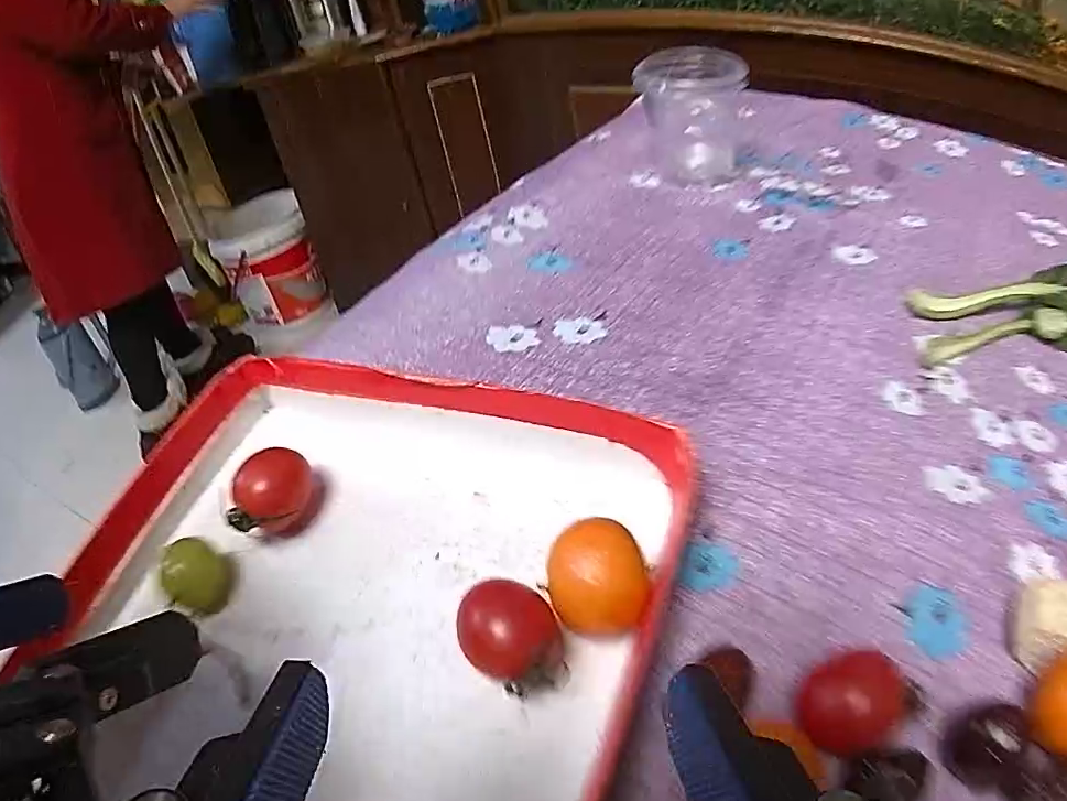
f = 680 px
To check whether a tray fits between them, you run a ruler from the orange at 599,584 toward the red tomato at 850,703. Which way in the picture does it point, right or left?
Answer:
right
To stack the red tomato at 850,703 on top of the orange at 599,584, which way across the picture must the red tomato at 850,703 be moved, left or right?
Answer:
left
